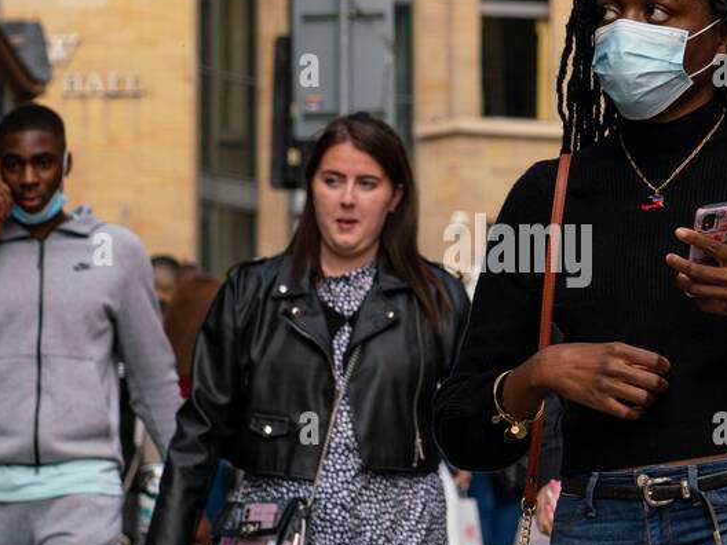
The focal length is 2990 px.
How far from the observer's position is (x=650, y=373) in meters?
4.25

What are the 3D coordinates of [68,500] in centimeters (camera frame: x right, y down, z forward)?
(-74, 57, 756)

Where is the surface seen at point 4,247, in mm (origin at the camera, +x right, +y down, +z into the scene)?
(-922, -65, 7751)

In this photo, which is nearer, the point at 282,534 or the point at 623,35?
the point at 623,35

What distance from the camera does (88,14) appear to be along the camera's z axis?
2222 inches

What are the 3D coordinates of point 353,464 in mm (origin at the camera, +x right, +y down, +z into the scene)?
(-22, 411, 6395)

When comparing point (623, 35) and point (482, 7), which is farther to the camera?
point (482, 7)

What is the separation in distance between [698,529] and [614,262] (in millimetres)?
427

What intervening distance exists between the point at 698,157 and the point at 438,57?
183 feet

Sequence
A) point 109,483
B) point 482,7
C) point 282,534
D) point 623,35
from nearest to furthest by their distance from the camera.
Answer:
1. point 623,35
2. point 282,534
3. point 109,483
4. point 482,7

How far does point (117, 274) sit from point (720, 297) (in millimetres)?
3729

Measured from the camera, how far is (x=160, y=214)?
55.5 m

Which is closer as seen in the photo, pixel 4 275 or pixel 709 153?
pixel 709 153

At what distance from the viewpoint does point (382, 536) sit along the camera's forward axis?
6.35 m

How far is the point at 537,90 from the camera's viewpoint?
202 ft

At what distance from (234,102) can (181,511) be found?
171 ft

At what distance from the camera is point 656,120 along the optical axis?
14.9 ft

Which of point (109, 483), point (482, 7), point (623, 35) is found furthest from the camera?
point (482, 7)

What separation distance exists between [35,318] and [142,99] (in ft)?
160

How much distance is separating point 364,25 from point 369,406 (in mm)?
12335

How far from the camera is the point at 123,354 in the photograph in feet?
25.7

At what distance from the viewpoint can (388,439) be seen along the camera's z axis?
6.39 meters

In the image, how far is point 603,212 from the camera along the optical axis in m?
4.50
